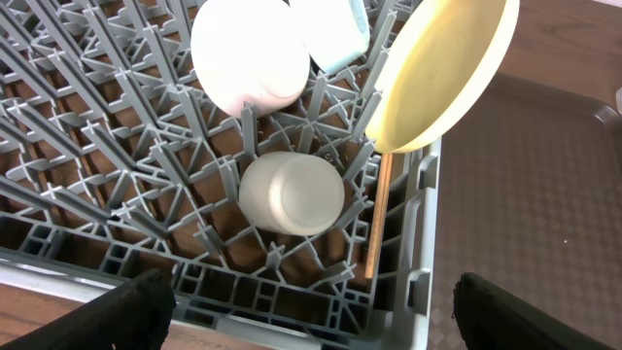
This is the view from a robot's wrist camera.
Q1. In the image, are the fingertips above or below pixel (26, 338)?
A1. In the image, the fingertips are above pixel (26, 338).

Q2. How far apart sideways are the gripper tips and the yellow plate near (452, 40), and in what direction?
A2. My estimate is 5.1 in right.

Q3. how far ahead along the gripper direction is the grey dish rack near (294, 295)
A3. Something like 5.5 in.

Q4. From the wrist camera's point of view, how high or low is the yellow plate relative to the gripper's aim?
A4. Shift 2.2 in up to line up.

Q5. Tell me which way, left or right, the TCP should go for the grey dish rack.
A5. Left, I think.

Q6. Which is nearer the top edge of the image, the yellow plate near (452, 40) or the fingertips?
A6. The yellow plate near (452, 40) is closer to the top edge than the fingertips.

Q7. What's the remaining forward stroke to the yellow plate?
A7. 9.7 in forward.

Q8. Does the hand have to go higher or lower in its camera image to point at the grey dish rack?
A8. In the picture, down.

